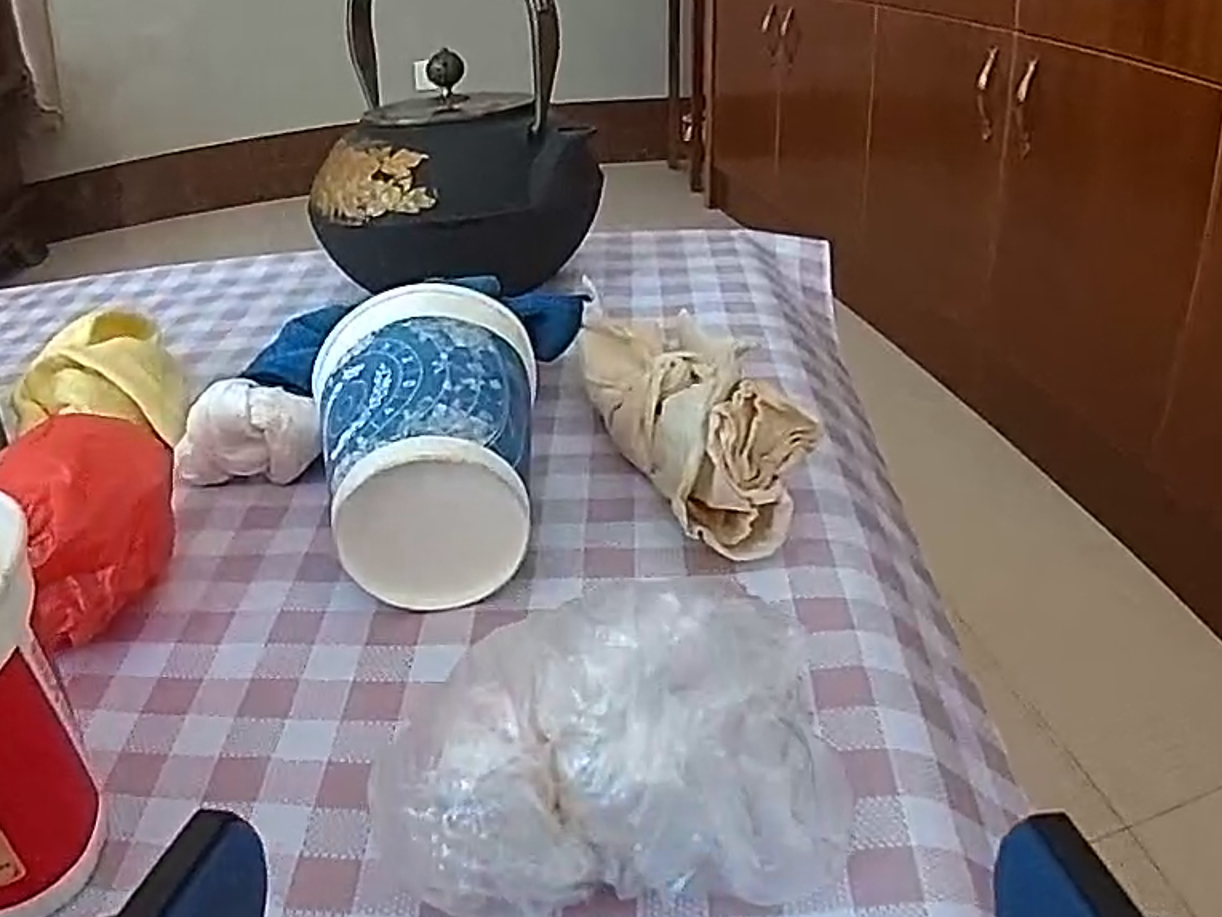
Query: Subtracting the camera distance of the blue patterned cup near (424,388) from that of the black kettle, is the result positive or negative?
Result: positive
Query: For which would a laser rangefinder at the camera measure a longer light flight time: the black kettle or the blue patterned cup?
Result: the black kettle
